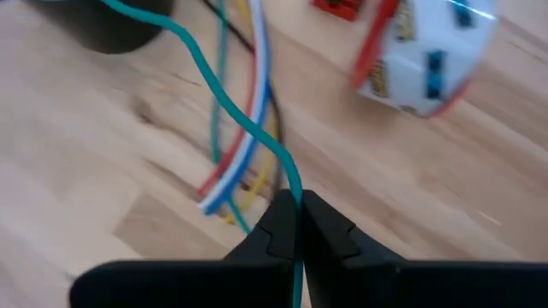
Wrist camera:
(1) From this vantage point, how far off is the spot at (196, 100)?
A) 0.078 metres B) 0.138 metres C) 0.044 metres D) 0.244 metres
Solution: D)
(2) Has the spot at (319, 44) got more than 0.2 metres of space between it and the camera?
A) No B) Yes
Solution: B)
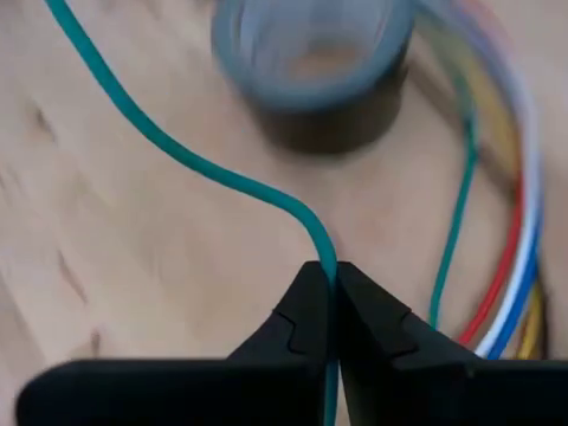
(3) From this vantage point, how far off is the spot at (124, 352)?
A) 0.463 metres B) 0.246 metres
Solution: B)
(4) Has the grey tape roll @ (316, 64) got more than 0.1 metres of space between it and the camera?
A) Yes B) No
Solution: A)
